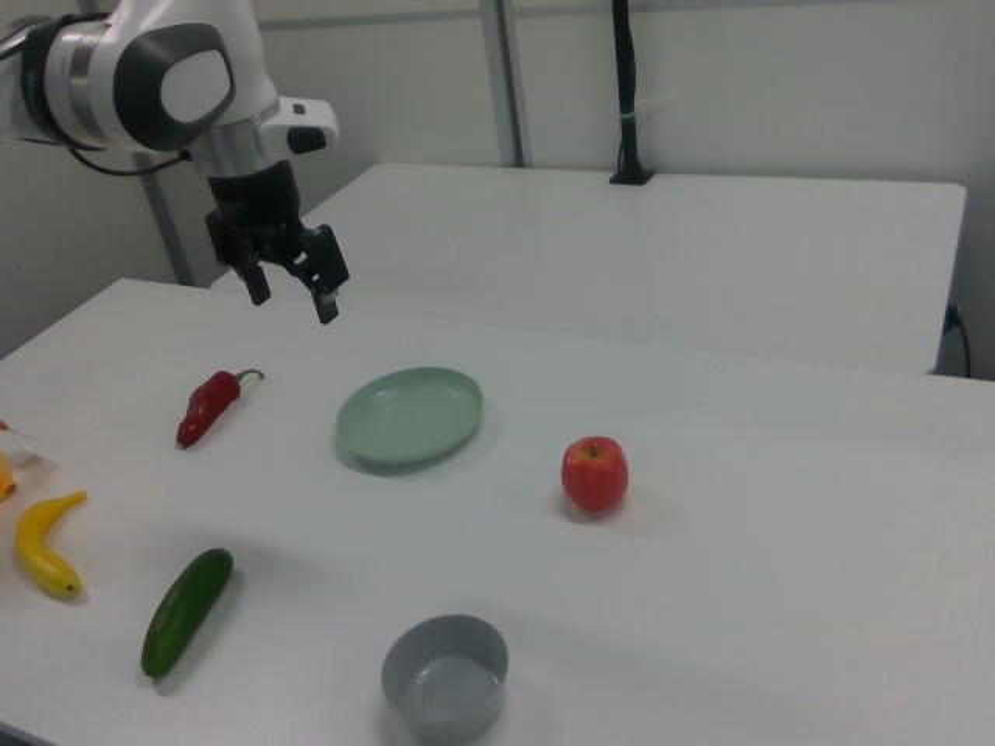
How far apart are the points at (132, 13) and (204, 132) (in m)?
0.116
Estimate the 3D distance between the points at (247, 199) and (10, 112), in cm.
19.6
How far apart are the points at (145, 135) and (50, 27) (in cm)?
12.2
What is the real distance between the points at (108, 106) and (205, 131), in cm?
11.2
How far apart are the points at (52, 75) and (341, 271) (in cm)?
29.2
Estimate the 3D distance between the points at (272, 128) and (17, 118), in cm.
19.5
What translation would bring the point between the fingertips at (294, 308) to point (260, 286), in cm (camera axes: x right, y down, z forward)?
-3.8, -2.3, 1.2
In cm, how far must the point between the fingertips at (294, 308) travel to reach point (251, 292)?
4.8
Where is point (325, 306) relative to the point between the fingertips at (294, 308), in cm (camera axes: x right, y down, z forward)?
3.9, 0.1, -4.2
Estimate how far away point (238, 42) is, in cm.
76.4
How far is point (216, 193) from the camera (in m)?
0.849
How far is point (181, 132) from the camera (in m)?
0.720
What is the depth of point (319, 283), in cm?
89.8
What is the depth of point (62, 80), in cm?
70.1
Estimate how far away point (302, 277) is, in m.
0.897
